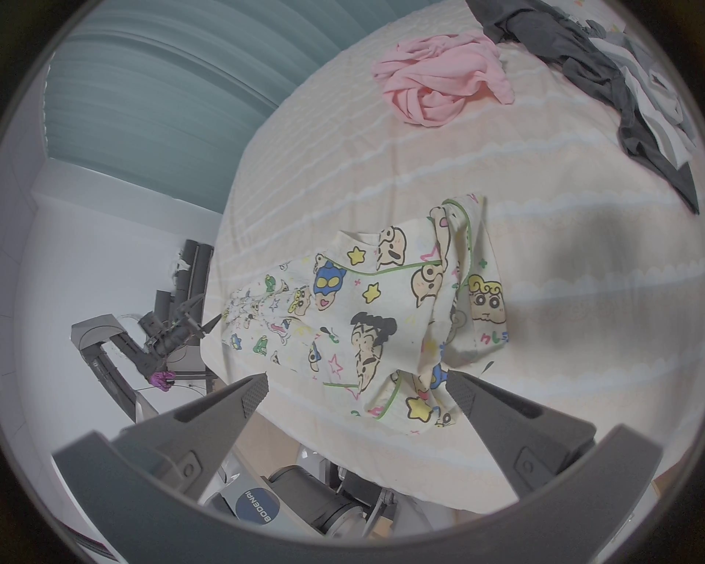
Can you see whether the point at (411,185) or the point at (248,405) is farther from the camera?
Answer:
point at (411,185)
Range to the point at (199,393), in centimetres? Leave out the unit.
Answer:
177.1
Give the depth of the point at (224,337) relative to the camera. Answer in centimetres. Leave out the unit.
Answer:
45.2
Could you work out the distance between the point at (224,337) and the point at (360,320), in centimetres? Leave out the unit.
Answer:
46.6
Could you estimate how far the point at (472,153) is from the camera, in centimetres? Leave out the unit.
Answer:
16.8
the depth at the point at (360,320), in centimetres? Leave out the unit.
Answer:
17.6
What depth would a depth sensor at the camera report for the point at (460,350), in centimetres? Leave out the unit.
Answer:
15.1
